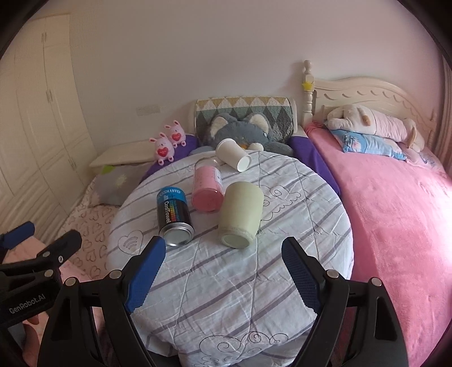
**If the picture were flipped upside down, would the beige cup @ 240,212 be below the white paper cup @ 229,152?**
No

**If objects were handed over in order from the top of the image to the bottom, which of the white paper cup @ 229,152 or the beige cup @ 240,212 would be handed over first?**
The white paper cup

